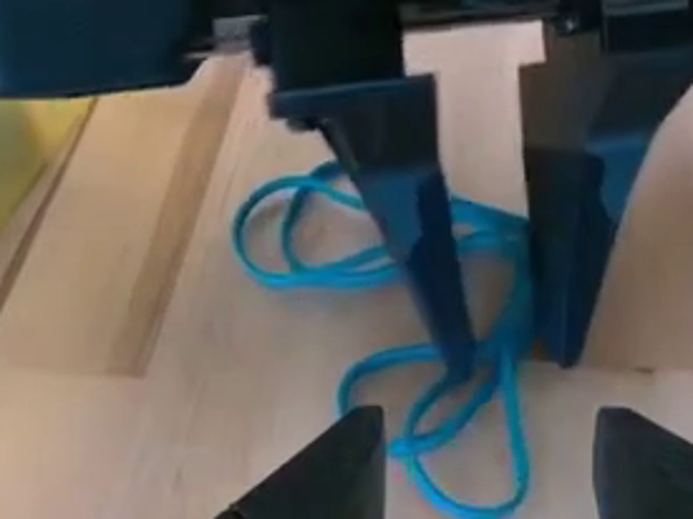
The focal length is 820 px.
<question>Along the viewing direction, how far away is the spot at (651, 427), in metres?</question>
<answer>It's roughly 0.095 metres from the lens.</answer>
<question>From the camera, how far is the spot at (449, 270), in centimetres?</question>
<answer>Roughly 17.2 centimetres.</answer>
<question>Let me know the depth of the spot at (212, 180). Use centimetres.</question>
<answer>23.5 centimetres or so.</answer>
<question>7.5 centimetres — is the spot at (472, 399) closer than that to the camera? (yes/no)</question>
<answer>no</answer>
